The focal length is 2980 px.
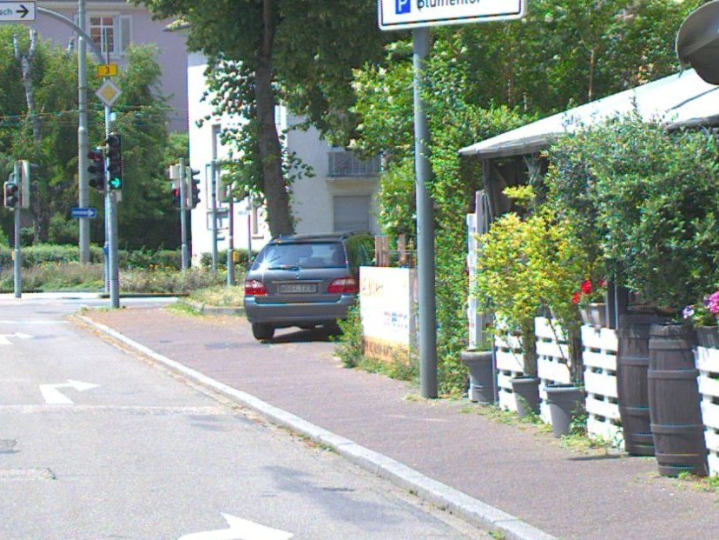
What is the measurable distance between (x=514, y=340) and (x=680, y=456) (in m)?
4.07

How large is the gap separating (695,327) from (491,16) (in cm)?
832

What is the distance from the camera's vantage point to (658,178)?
59.7ft

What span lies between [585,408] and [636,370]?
2.78 ft

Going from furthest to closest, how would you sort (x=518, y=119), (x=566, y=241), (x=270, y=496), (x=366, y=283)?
(x=366, y=283) → (x=518, y=119) → (x=566, y=241) → (x=270, y=496)

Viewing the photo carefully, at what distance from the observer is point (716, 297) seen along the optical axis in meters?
18.1

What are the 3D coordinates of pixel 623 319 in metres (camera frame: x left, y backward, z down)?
(-1.85, -20.90, 0.34)

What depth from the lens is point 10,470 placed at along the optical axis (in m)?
20.1

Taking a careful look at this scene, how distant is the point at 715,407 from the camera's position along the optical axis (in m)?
18.1

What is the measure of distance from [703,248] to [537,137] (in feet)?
23.0

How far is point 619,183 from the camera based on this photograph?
20.3m

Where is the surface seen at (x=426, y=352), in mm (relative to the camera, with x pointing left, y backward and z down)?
(-700, -30778, 845)

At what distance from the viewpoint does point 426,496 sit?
18.7 meters

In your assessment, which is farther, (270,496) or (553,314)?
(553,314)

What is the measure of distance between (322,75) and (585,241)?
33.8 meters

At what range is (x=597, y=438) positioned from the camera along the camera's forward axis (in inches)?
847

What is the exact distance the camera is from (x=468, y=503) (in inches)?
707

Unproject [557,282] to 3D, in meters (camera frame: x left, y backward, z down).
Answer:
(-1.45, -21.74, 0.09)

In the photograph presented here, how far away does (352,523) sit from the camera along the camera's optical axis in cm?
1658

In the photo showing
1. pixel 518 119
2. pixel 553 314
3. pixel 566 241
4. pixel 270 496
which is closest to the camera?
pixel 270 496

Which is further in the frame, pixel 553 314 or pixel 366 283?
pixel 366 283

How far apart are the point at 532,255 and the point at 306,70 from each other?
30.5m

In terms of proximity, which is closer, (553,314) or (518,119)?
(553,314)
